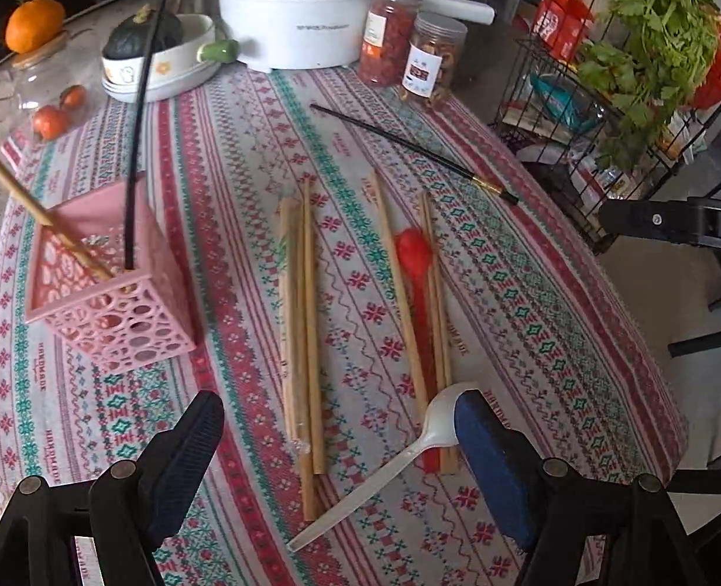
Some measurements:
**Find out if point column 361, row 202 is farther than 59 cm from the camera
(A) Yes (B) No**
B

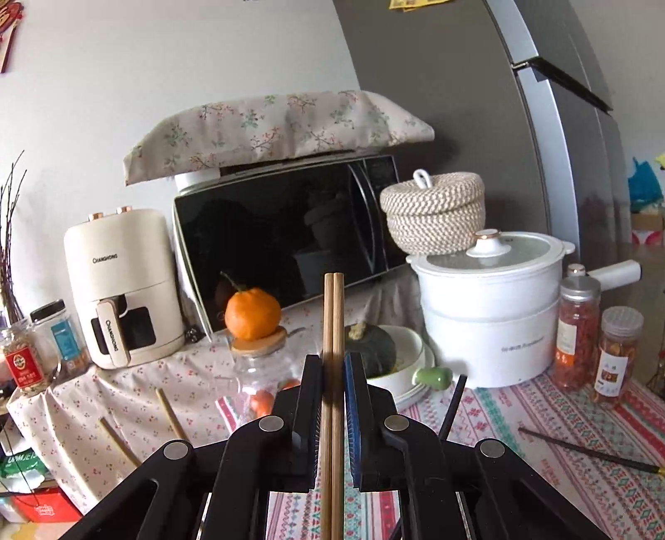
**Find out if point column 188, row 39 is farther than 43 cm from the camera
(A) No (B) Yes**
B

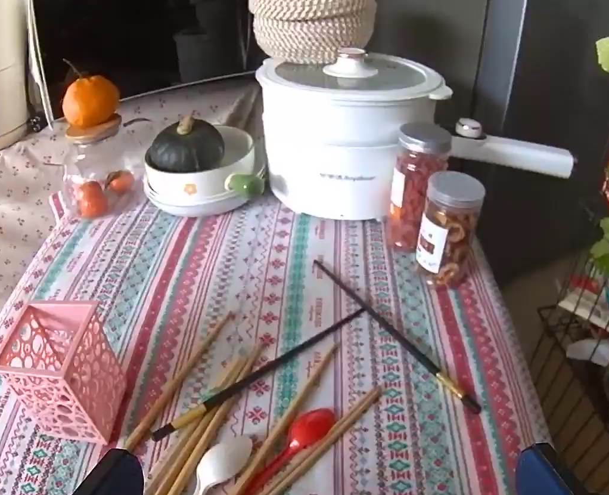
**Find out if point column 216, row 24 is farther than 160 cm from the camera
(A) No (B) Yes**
A

